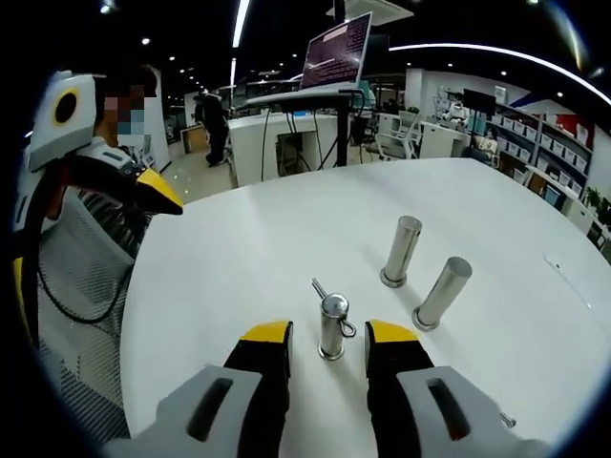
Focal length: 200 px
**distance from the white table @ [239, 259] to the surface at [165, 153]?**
~511.8 centimetres

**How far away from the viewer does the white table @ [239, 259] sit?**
~20.6 centimetres

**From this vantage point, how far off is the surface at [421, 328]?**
~13.5 centimetres

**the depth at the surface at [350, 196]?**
~32.1 centimetres

